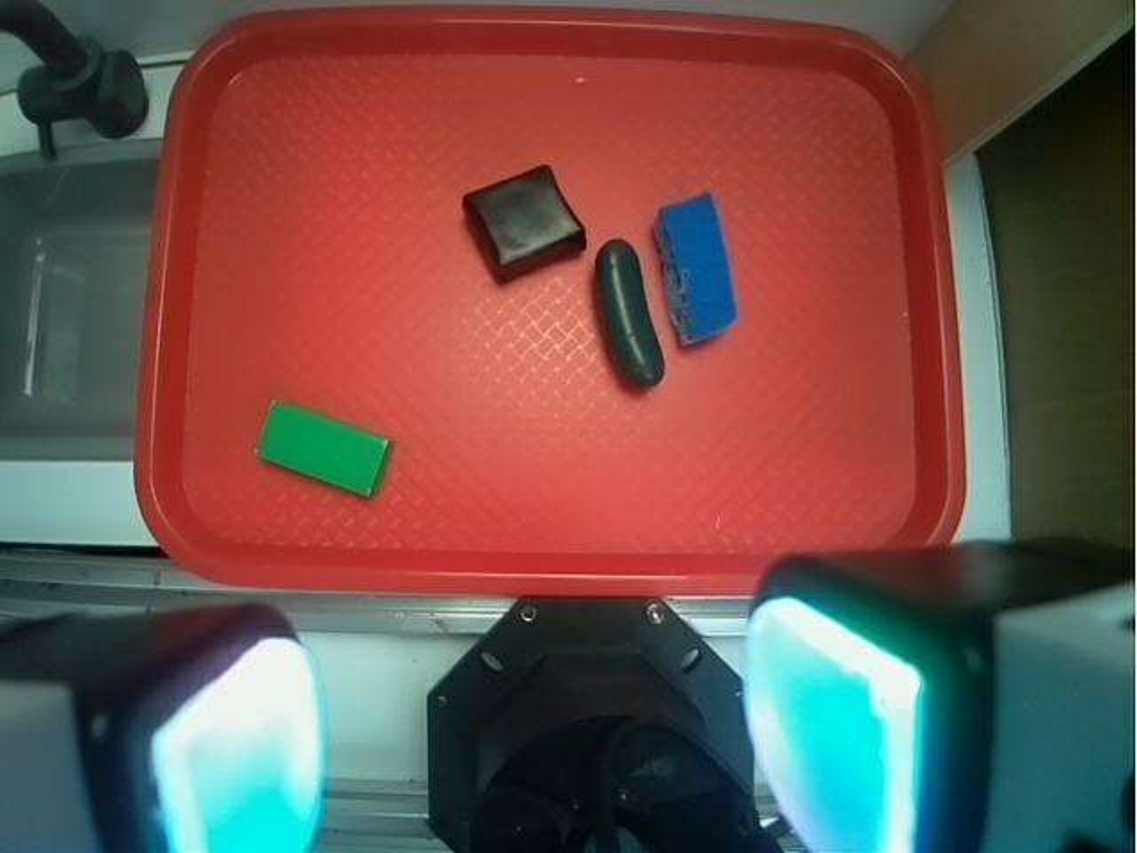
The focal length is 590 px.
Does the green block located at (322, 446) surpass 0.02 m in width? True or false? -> true
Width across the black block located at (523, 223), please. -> About 0.046 m, judging by the image.
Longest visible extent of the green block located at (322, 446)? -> That's around 0.062 m.
